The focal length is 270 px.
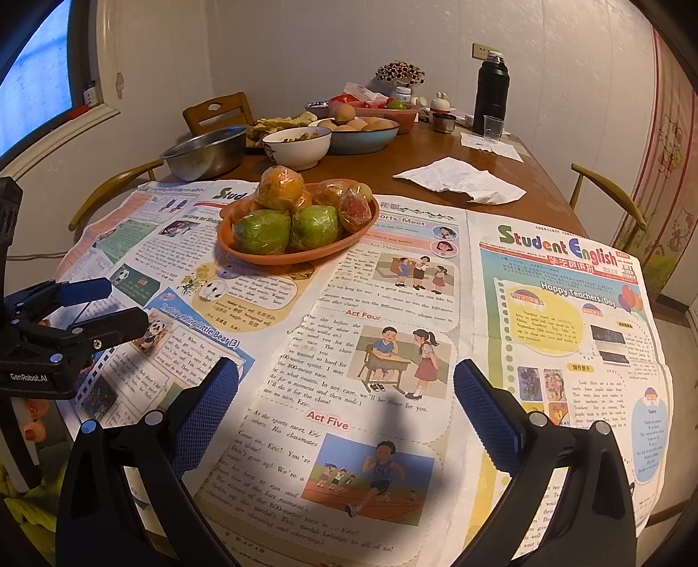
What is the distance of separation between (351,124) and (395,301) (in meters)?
0.42

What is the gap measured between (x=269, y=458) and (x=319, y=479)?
3.0 centimetres

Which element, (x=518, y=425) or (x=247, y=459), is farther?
(x=247, y=459)

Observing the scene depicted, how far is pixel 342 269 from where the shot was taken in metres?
0.23

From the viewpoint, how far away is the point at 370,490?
10.7 centimetres

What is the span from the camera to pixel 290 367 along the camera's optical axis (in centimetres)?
16.2

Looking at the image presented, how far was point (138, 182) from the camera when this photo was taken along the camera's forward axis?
838 millimetres

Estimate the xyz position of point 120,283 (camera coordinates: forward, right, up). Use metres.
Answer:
(0.225, -0.259, 0.001)

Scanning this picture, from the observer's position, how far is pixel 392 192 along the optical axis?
339 mm

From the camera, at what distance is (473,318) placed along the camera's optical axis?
0.612 ft

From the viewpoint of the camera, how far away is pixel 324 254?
217 mm

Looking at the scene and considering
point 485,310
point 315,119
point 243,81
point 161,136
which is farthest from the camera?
point 243,81

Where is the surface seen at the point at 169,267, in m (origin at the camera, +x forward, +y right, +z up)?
(0.239, -0.189, 0.018)

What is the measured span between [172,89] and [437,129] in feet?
3.98

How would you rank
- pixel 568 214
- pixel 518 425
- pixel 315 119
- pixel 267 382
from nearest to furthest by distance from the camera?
pixel 518 425, pixel 267 382, pixel 568 214, pixel 315 119

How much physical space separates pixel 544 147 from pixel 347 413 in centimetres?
137.0

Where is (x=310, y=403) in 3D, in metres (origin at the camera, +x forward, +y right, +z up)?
(0.145, -0.022, -0.069)

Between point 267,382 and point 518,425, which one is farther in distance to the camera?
point 267,382

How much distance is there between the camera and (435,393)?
0.482 ft

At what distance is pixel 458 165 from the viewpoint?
42.7 centimetres

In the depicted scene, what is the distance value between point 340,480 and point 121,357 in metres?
0.20

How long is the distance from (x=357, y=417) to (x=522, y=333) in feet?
0.46

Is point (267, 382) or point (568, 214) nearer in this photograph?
point (267, 382)
